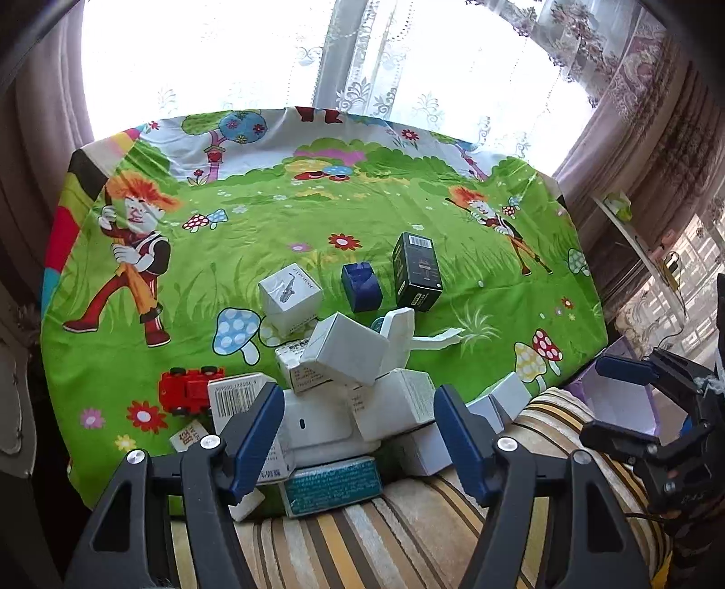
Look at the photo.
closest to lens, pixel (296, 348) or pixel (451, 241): Pixel (296, 348).
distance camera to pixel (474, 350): 29.0 cm.
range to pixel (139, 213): 26.3 cm.
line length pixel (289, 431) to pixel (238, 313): 12.6 cm.
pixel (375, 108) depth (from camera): 54.3 cm.
